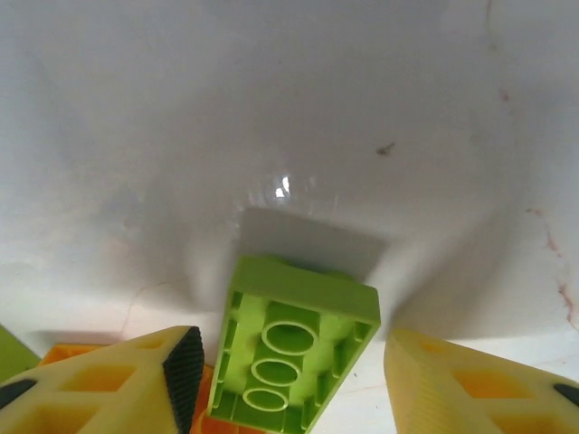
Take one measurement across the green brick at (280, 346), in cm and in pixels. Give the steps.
True size ≈ 3.0 cm
Endpoints: (221, 333), (353, 363)
Apparent size = √((353 − 221)² + (363 − 333)²) = 135 px
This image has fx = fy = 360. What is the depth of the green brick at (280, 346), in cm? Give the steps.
Distance = focal length × true size / apparent size = 360 × 3.0 / 135 = 8.0 cm
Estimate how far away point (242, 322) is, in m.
0.08
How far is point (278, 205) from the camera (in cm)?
7.4
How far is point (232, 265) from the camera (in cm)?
8.6
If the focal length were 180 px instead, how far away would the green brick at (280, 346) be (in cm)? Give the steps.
Distance = focal length × true size / apparent size = 180 × 3.0 / 135 = 4.0 cm
